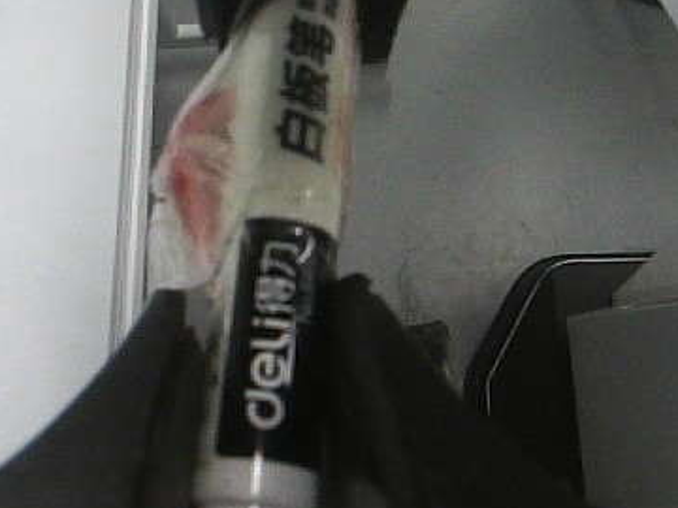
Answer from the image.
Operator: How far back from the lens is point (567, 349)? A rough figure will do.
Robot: 95 cm
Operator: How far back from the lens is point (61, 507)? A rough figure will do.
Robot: 7 cm
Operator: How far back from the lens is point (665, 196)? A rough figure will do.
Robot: 115 cm
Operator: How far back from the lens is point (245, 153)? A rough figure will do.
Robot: 13 cm
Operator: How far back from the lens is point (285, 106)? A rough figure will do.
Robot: 13 cm
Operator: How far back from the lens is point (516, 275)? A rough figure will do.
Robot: 113 cm
